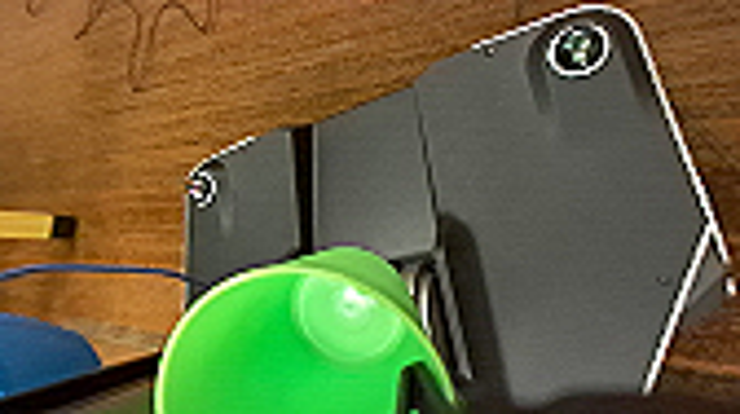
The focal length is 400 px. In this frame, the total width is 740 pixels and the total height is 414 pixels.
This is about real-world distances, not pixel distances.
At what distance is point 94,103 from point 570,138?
1.15 metres

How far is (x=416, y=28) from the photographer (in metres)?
0.76

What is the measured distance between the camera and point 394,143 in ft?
1.76

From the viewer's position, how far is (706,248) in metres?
0.33

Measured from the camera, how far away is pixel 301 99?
0.83 metres

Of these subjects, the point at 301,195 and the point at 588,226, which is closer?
the point at 588,226

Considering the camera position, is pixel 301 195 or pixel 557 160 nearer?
pixel 557 160

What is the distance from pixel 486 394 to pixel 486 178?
8.44 inches

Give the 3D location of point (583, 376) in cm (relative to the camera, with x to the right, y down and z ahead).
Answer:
(19.2, 15.2, 35.5)

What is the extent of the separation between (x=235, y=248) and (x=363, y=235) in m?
0.20

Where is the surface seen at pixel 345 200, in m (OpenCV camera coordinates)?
(-0.032, -0.009, 0.557)

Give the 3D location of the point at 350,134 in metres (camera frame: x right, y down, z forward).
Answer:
(-0.028, -0.107, 0.586)

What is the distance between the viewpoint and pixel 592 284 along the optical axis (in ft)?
1.19

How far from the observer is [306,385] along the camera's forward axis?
0.17 metres

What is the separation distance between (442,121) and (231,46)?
26.11 inches

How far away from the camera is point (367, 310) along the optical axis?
0.18 meters

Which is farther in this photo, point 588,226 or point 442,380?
point 588,226

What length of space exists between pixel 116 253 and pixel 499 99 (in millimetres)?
1015

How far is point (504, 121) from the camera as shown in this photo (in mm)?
423

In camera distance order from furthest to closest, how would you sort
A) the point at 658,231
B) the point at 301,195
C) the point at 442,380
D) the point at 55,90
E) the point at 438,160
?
the point at 55,90 → the point at 301,195 → the point at 438,160 → the point at 658,231 → the point at 442,380

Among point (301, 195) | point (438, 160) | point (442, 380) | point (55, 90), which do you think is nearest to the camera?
point (442, 380)

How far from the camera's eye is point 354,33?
2.678ft

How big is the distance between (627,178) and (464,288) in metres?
0.18
